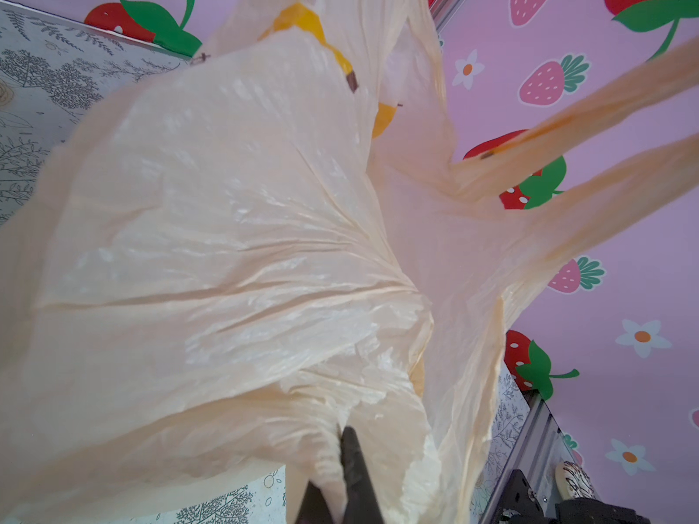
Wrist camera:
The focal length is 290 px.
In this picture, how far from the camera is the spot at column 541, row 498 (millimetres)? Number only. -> 465
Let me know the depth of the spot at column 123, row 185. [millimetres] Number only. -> 66
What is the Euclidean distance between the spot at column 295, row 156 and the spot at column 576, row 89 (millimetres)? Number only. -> 618
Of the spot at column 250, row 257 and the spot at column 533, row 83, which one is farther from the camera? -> spot at column 533, row 83
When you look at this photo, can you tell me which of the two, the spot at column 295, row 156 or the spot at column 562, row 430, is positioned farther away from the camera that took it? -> spot at column 562, row 430
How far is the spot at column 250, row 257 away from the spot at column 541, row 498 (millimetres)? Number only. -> 621
